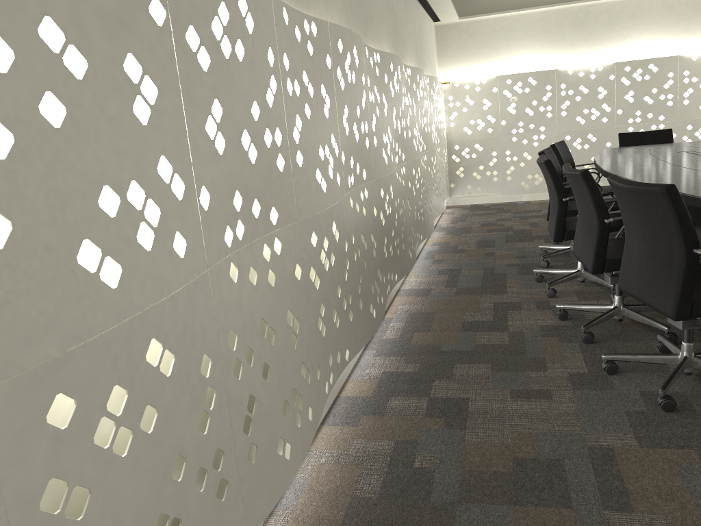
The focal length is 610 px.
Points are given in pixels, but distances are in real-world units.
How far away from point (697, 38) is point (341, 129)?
5.53 meters

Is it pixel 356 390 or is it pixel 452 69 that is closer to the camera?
pixel 356 390

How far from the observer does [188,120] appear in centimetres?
122

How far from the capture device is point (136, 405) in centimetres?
99

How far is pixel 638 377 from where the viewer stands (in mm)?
2289

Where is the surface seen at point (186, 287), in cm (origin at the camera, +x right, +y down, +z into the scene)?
(-31, 5, 116)

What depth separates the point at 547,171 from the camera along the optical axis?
10.6 ft

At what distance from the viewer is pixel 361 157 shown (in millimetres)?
2761

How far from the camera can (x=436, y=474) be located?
1.79m

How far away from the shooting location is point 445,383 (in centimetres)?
240

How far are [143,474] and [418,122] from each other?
13.0 ft

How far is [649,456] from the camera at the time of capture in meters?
1.78

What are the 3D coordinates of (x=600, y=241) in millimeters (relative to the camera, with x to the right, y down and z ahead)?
(1053, -91, 2554)

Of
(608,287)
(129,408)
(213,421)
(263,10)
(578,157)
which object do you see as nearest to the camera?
(129,408)

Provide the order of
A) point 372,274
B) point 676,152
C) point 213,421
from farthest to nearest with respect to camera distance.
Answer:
point 676,152 > point 372,274 > point 213,421

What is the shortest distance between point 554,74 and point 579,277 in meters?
3.75

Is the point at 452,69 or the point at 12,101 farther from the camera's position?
the point at 452,69

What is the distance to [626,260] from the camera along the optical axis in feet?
7.51

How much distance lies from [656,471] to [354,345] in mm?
1171

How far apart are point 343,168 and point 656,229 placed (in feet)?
3.74

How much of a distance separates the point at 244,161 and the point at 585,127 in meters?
5.85

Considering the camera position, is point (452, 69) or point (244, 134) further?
point (452, 69)

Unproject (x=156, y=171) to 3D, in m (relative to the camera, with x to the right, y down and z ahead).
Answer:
(-0.35, -0.16, 1.09)
